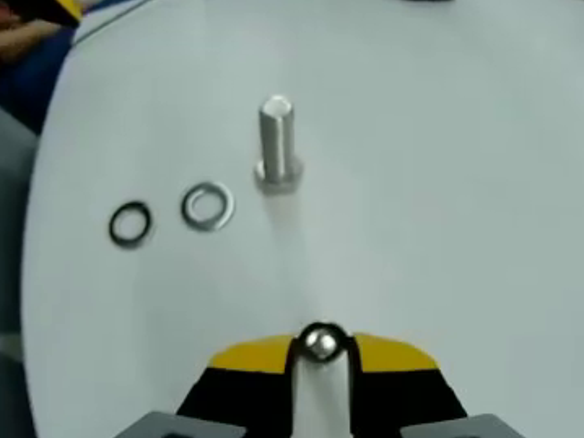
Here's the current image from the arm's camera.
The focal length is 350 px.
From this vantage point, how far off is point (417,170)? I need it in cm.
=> 23.9 centimetres.
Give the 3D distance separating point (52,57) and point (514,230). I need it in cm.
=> 74.8 centimetres.
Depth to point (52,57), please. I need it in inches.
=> 19.3 inches.
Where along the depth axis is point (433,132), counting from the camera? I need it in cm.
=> 25.6 centimetres.
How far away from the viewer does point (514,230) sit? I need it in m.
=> 0.214 metres.
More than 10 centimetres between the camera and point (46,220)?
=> Yes.
